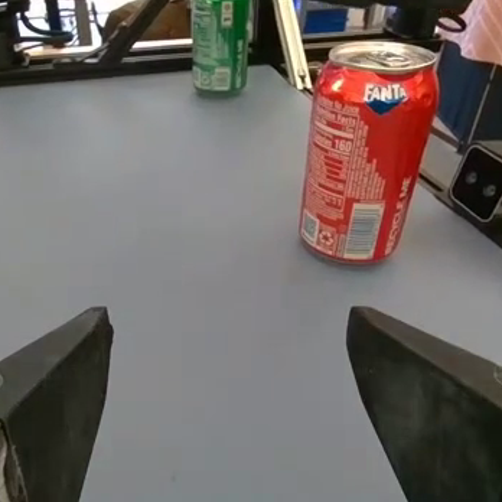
Along the tool axis, the red can at (375, 91) sits beyond the tool tip by 0.155 m.
To be aimed dead at the red can at (375, 91), I should move in my camera view up.
To line up with the red can at (375, 91), the gripper must shift right.
